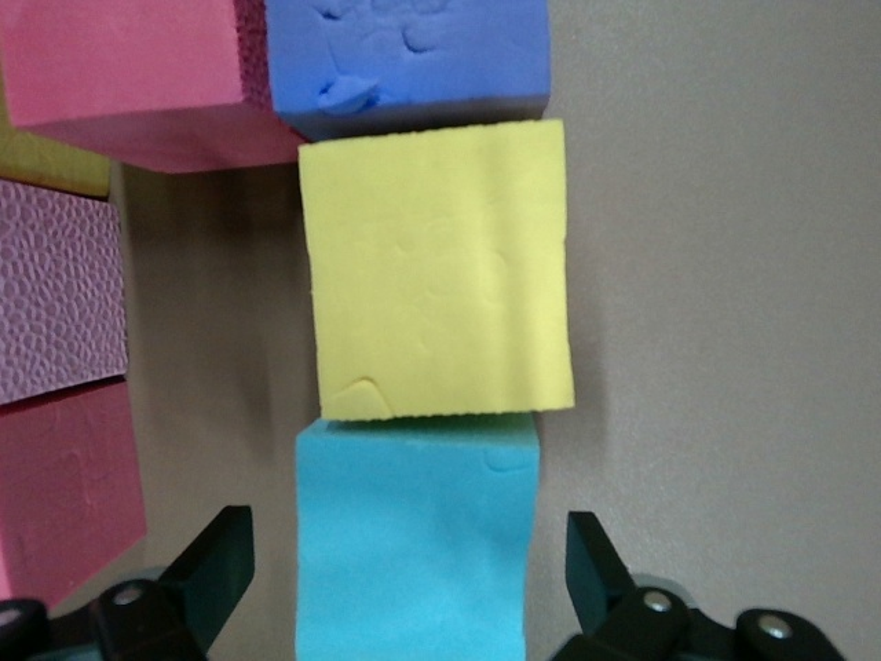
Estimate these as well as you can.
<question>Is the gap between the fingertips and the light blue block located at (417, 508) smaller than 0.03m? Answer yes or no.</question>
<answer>no</answer>
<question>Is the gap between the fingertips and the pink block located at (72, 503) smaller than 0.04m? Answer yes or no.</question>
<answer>no</answer>
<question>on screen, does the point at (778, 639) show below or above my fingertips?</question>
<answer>below</answer>
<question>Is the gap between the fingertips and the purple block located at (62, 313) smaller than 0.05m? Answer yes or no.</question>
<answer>no</answer>
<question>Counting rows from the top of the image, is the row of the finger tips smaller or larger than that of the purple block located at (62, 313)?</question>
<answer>larger</answer>
